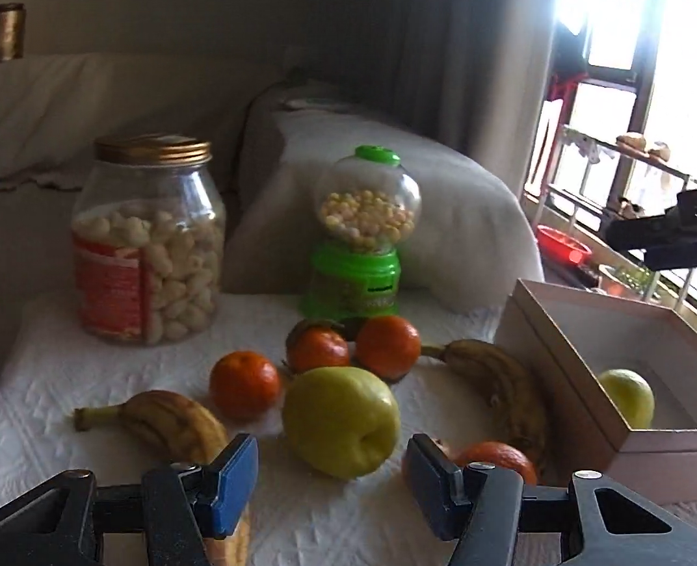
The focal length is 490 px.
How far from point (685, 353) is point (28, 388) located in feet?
1.796

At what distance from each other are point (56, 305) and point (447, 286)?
34.4 centimetres

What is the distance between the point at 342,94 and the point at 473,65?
361 millimetres

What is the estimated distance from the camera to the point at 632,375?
29.4 centimetres

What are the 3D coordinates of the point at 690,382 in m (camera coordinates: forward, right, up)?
(0.373, 0.328, -0.086)

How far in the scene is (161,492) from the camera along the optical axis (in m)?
0.081

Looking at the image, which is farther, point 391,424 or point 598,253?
point 598,253

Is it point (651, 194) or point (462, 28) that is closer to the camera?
point (462, 28)

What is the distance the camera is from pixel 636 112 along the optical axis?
224.9cm

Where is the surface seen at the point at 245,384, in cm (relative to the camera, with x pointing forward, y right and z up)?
(26.7, -5.8, -5.7)

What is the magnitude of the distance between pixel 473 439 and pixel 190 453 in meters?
0.181

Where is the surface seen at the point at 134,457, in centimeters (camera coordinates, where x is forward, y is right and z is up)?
(23.2, -11.5, -9.2)

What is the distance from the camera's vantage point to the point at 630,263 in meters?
2.172

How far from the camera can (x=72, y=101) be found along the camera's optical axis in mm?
833

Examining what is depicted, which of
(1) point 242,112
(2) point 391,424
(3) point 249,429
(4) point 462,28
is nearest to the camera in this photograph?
(2) point 391,424

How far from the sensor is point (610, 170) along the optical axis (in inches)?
95.51

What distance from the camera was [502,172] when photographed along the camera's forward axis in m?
0.643

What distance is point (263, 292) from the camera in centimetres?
43.6

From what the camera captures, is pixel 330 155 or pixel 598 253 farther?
pixel 598 253

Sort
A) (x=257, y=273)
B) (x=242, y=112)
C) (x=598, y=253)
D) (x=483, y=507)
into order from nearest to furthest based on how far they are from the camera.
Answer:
(x=483, y=507) < (x=257, y=273) < (x=242, y=112) < (x=598, y=253)

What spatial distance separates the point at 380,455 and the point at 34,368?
232 mm

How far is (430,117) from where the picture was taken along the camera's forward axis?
709 millimetres

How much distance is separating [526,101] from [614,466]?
528 mm
